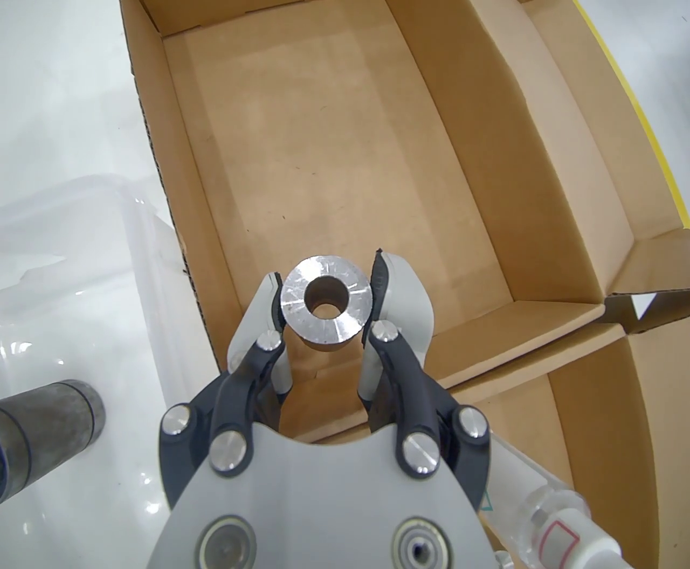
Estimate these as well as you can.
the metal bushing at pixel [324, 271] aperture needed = 4 cm
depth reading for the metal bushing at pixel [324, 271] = 11 cm
